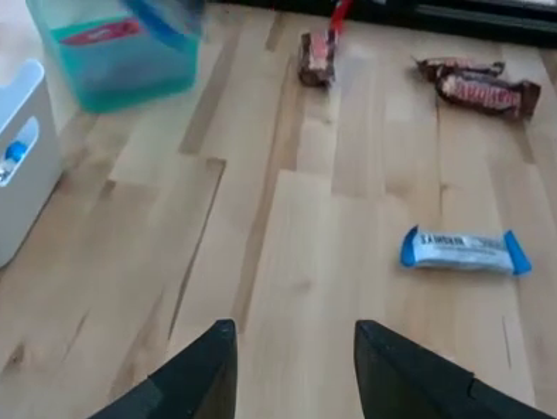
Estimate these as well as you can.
Q1. In a 1x2 grid whose cells are indexed by increasing x, which cell contains the dark brown-red candy bar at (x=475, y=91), column 1 or column 0? Return JSON.
A1. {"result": "column 1"}

Q2. Which side of the dark brown-red candy bar is its far side from the gripper, left or right, as the camera sees it? Return JSON.
A2. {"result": "right"}

